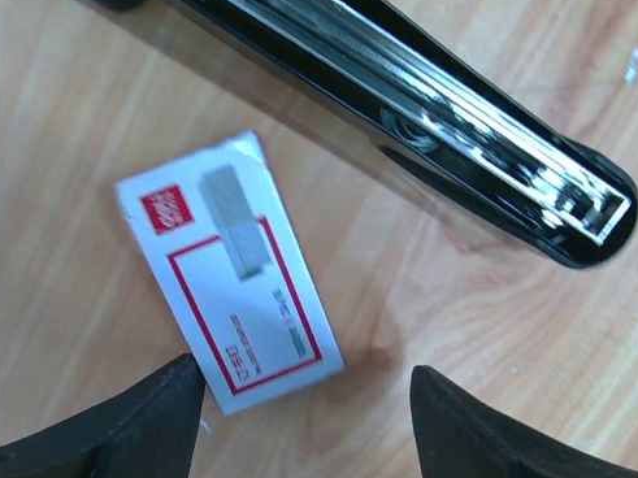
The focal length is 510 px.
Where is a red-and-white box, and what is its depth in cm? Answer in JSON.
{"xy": [204, 214], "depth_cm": 12.5}
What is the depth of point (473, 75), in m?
0.11
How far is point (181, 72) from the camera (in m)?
0.13
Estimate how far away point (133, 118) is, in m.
0.13
